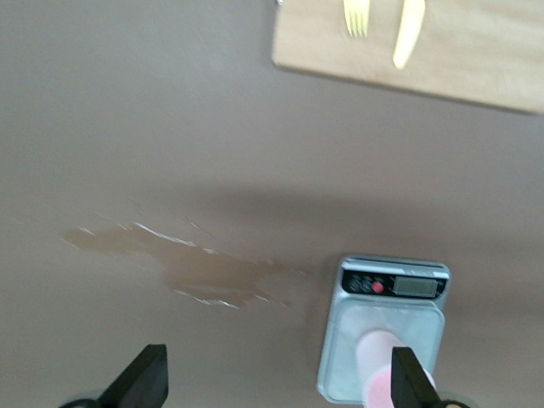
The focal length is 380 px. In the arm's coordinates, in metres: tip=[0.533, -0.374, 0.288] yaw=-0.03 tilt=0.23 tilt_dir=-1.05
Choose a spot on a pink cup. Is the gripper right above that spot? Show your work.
Pink cup: at (377, 382)
Spot straight below the gripper: (264, 194)
Gap right in the image ≈ 0.107 m
Gap up in the image ≈ -0.178 m
Image right, in the arm's axes = (cos(yaw), sin(yaw)) = (cos(-0.03), sin(-0.03)) = (1.000, -0.030)
Image up, in the arm's axes = (-sin(yaw), cos(yaw)) = (0.030, 1.000)
Move = gap right × image right + gap up × image up = 0.107 × (1.000, -0.030) + (-0.178) × (0.030, 1.000) = (0.102, -0.181) m
Target = tip + move = (0.533, -0.374) + (0.102, -0.181) = (0.635, -0.555) m
Length of the move = √(0.102² + (-0.181)²) = 0.208 m
Lined up (within 0.02 m)? 0.208 ≥ 0.02, so no
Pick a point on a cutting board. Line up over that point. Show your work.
Cutting board: at (429, 40)
Spot straight below the gripper: (264, 194)
Gap right in the image ≈ 0.187 m
Gap up in the image ≈ 0.167 m
Image right, in the arm's axes = (cos(yaw), sin(yaw)) = (cos(-0.03), sin(-0.03)) = (1.000, -0.030)
Image up, in the arm's axes = (-sin(yaw), cos(yaw)) = (0.030, 1.000)
Move = gap right × image right + gap up × image up = 0.187 × (1.000, -0.030) + 0.167 × (0.030, 1.000) = (0.192, 0.161) m
Target = tip + move = (0.533, -0.374) + (0.192, 0.161) = (0.725, -0.213) m
Length of the move = √(0.192² + 0.161²) = 0.251 m
Lined up before moving (within 0.02 m)? 0.251 ≥ 0.02, so no
